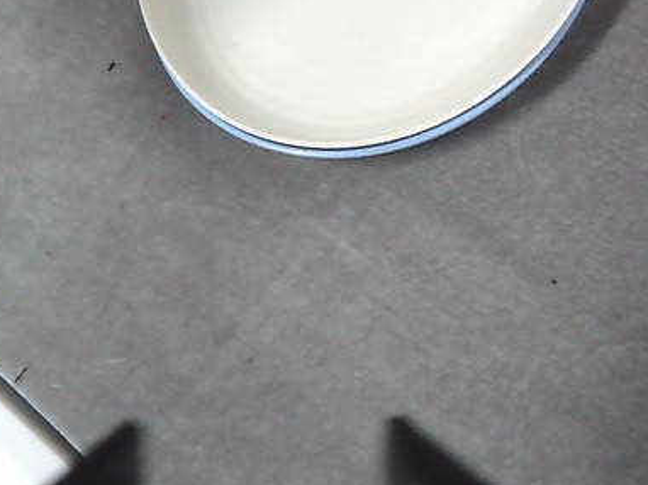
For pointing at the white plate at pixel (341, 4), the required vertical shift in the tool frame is up.
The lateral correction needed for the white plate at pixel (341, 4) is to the right.
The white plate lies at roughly 34 cm from the camera.
